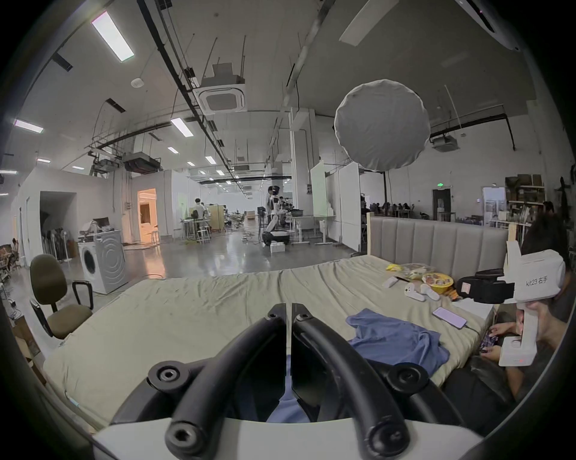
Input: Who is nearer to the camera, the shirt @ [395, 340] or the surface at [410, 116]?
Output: shirt @ [395, 340]
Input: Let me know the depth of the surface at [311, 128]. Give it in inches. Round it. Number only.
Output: 238
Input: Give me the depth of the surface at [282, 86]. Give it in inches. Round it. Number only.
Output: 171
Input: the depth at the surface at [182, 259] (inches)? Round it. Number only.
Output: 138
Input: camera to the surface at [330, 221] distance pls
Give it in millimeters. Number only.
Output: 4524
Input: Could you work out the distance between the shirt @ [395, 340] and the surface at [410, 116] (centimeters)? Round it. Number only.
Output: 147
